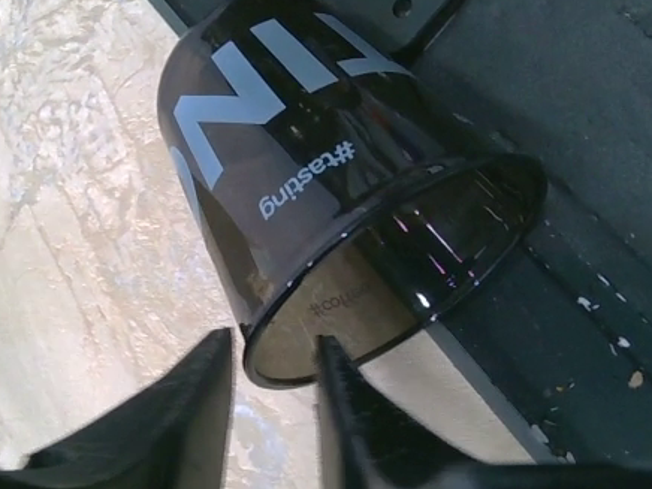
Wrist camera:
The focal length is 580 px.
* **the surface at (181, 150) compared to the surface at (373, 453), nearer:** the surface at (373, 453)
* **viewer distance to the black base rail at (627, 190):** 156 mm
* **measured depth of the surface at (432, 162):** 117 mm
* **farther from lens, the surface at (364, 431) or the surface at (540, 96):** the surface at (540, 96)
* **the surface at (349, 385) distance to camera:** 107 mm
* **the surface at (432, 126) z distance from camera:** 126 mm
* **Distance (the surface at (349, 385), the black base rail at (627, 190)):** 98 mm
